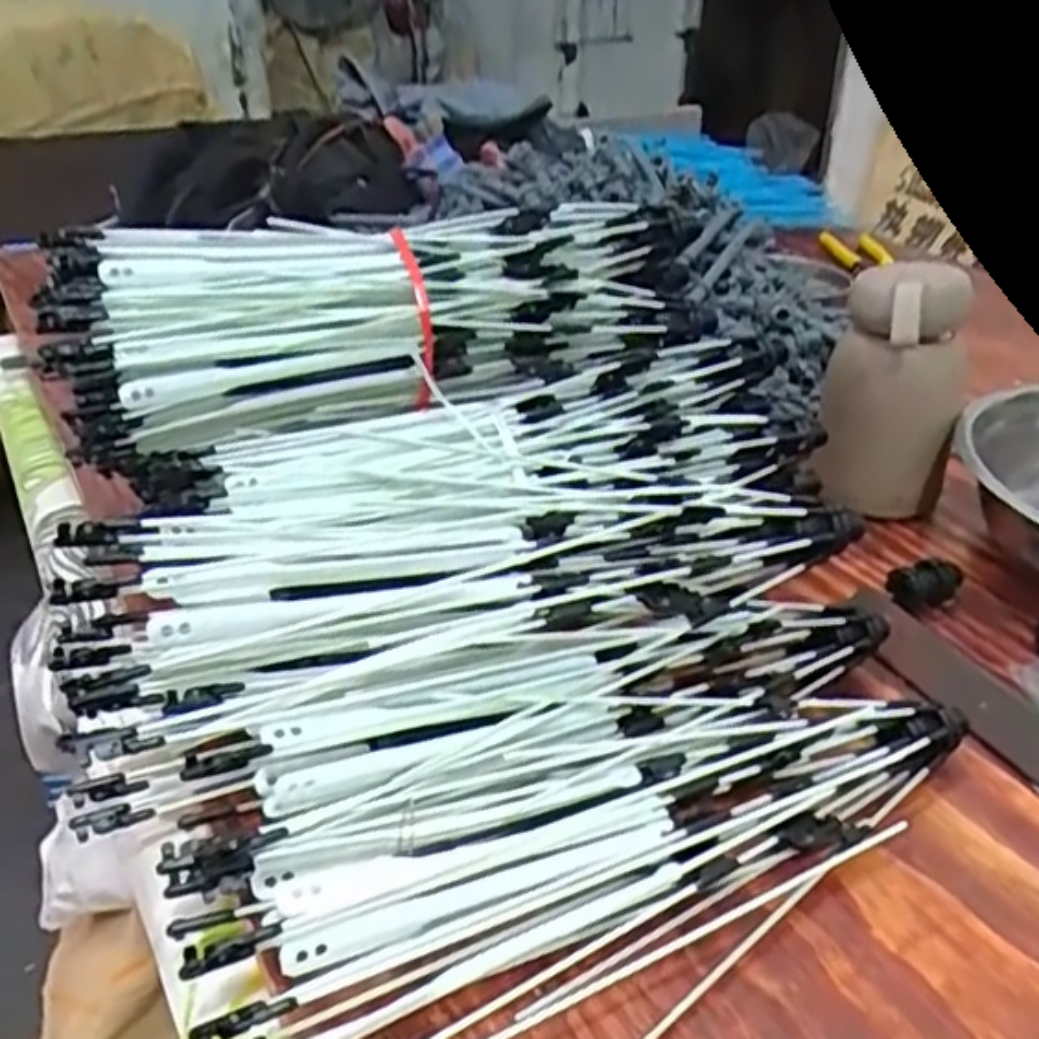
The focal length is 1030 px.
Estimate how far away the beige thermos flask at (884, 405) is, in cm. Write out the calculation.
Opposite edges: (913, 259), (878, 519)
Actual size: about 15.3 cm
Size in pixels = sqrt((913 - 878)^2 + (519 - 259)^2) = 262 px
Distance = focal length * actual size / size in pixels = 1030 * 15.3 / 262 = 60.1 cm
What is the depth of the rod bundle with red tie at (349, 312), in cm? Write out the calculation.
Opposite edges: (39, 343), (664, 311)
Actual size: about 31.4 cm
Size in pixels = sqrt((664 - 39)^2 + (343 - 311)^2) = 626 px
Distance = focal length * actual size / size in pixels = 1030 * 31.4 / 626 = 51.7 cm
